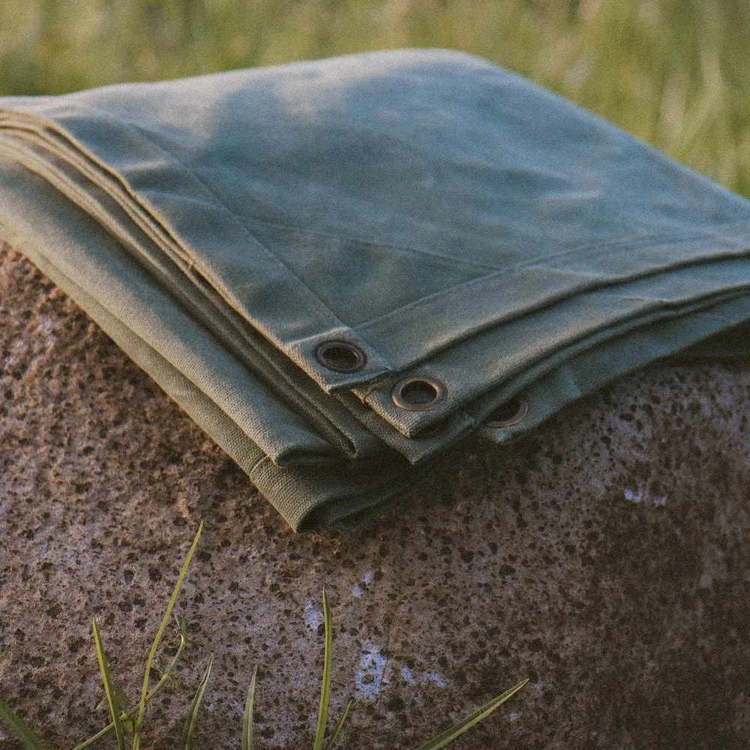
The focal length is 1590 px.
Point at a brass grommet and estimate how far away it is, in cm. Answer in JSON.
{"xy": [340, 356], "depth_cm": 66.6}
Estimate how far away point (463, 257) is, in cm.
73.8
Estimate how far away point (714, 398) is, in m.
0.752
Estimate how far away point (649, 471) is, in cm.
71.8
